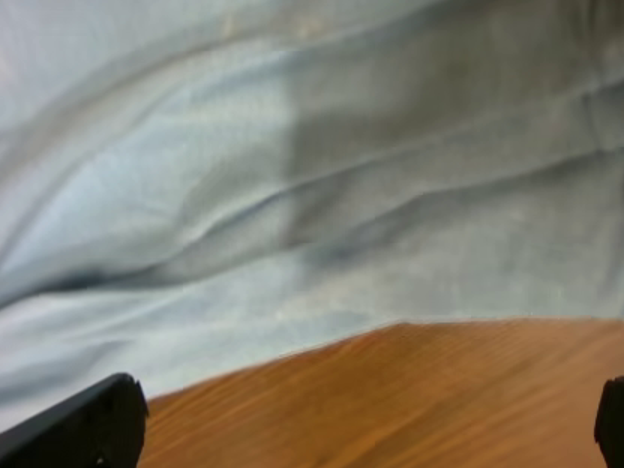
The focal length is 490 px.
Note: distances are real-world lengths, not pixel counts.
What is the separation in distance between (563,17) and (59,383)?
299mm

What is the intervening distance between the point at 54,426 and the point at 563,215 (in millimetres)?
148

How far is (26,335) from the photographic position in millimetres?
275

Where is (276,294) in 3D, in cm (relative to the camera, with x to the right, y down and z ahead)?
(-1.4, 2.6, 21.1)

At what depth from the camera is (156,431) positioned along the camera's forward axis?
30.2 cm

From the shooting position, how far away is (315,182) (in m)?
0.175

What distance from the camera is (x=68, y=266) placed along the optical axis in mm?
239

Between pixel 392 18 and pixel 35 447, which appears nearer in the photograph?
pixel 35 447

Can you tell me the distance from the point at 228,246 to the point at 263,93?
0.068 metres

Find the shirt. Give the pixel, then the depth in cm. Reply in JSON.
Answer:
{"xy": [344, 180], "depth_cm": 17.1}

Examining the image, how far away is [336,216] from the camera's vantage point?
0.591 feet

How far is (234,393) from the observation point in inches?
10.22

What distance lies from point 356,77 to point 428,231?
0.197ft

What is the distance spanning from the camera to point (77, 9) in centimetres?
16.5

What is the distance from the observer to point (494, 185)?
156 millimetres

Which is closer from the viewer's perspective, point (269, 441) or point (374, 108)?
point (374, 108)

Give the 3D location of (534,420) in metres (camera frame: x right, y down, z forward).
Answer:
(0.101, 0.085, 0.212)

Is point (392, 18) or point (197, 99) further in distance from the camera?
point (197, 99)
